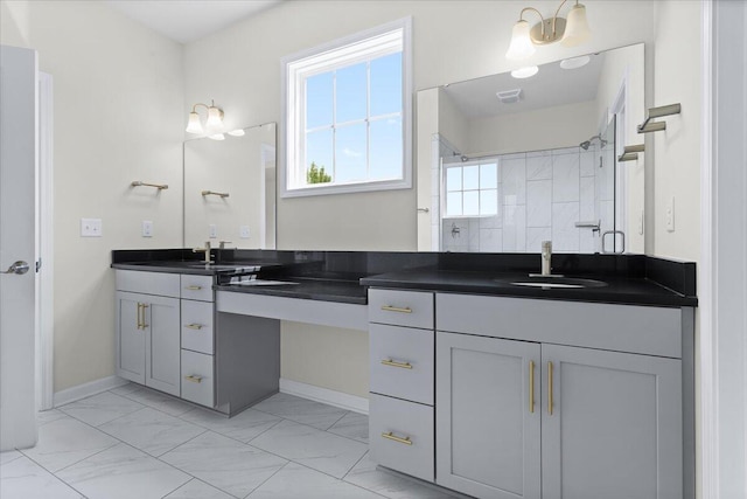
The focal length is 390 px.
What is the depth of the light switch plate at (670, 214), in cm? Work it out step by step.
Opposite edges: (670, 197), (670, 232)
Physical size ≈ 12.4 cm
Apparent size = 232 - 197 = 35 px
Distance = focal length × physical size / apparent size = 390 × 12.4 / 35 = 138.2 cm
